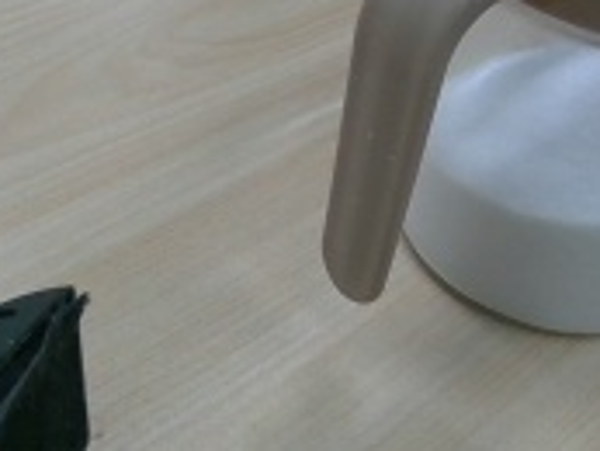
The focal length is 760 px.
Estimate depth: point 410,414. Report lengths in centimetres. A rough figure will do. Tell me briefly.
Point 410,414 appears at a camera distance of 16 centimetres.
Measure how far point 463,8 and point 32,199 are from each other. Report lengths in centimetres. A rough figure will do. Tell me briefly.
The estimated distance from point 32,199 to point 463,8 is 13 centimetres.
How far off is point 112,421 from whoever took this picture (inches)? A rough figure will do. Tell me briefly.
From the lens, point 112,421 is about 6 inches away.
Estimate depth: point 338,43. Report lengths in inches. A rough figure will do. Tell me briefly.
Along the camera's viewing axis, point 338,43 is 10 inches out.
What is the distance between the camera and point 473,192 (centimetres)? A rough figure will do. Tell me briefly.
From the lens, point 473,192 is about 16 centimetres away.
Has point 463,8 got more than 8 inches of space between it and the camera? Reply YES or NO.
NO
